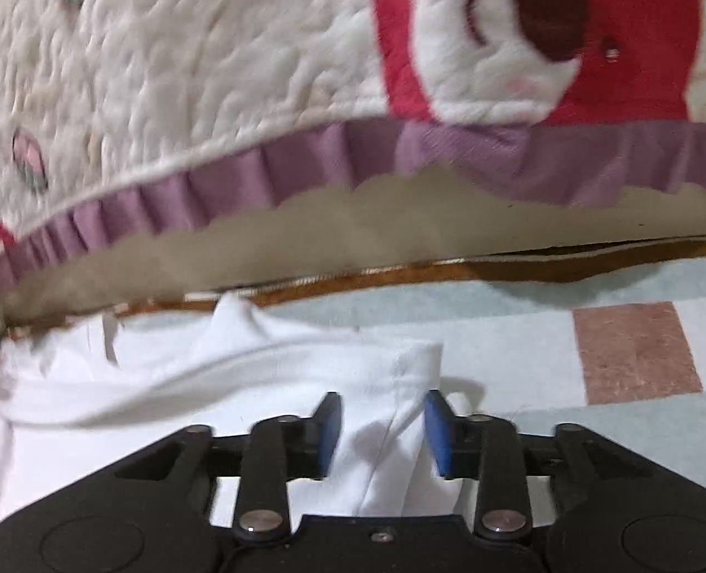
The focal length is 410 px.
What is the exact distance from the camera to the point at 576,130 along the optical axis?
15.7cm

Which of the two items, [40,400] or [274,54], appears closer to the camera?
[274,54]

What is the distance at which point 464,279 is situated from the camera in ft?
0.88

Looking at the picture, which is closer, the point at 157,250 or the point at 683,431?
the point at 683,431

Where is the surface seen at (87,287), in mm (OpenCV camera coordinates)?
(-312, -4, 410)

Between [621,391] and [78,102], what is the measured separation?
1.308ft

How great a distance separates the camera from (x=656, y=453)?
0.468 feet

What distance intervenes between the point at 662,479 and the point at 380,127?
8.04 inches

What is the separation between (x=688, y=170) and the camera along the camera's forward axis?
17.5 cm

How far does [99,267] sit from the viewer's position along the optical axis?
0.37 meters

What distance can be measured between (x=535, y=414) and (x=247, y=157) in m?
0.22

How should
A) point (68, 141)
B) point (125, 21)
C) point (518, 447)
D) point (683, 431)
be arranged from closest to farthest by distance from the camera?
point (518, 447) → point (683, 431) → point (125, 21) → point (68, 141)

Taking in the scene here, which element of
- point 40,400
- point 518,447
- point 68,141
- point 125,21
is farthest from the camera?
point 40,400

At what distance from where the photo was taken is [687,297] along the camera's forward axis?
19.1 centimetres

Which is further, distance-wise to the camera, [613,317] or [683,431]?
[613,317]

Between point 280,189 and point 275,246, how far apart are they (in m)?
0.06

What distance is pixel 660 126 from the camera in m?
0.16

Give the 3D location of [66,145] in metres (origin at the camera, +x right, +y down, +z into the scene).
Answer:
(-0.237, -0.118, 0.265)

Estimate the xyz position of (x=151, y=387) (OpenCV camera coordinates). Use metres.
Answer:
(-0.148, 0.071, 0.268)

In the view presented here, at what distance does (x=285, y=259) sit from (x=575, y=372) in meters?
0.22

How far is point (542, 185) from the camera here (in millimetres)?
175

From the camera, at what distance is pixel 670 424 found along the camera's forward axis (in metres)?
0.15

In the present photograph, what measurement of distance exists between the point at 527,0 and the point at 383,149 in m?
0.12
